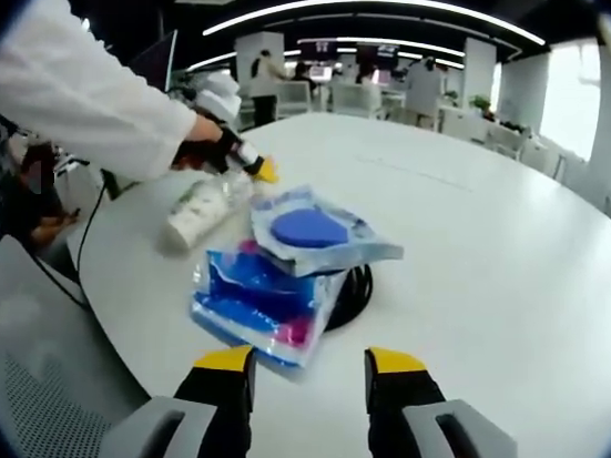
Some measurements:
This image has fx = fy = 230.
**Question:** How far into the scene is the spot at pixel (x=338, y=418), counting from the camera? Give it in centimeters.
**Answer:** Estimated at 12.9 centimeters.

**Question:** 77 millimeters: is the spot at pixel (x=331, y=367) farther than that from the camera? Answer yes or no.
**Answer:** yes

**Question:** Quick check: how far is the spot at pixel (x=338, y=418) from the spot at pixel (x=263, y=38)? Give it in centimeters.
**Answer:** It comes to 549.9 centimeters.

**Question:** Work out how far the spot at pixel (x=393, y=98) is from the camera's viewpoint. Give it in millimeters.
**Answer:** Roughly 2724 millimeters from the viewpoint.

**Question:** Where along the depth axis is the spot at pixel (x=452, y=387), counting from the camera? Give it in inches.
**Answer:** Close to 5.3 inches.

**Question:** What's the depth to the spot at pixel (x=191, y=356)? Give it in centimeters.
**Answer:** 16.8 centimeters.

